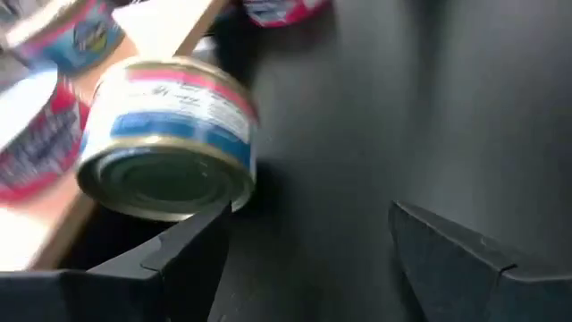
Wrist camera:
(1) Judging from the image, how far is the tilted tin located at 170,134 from pixel 319,240 in centimetres? Digits only.
Solution: 8.3
(2) Judging from the image, how far is pixel 410,144 from pixel 325,173 in centimetres? Digits only.
Solution: 4.7
(3) Judging from the image, how far is pixel 194,290 from pixel 111,195 in centimetres? Digits only.
Solution: 8.8
(4) Judging from the image, how far is pixel 341,44 from pixel 155,154 in centimetres? Digits only.
Solution: 16.6
(5) what is distance of the tilted tin located at 170,134 to the camera
Measure in centimetres. Digits only.
Solution: 11.3
(6) What's the camera depth reading for pixel 319,240 in centimetres? Digits only.
Solution: 14.0
(7) Is distance camera to pixel 194,290 smaller than 12 centimetres? (Y/N)
Solution: Y.
(8) How much distance separates the camera from pixel 111,195 in centimetres? Digits only.
Solution: 13.5
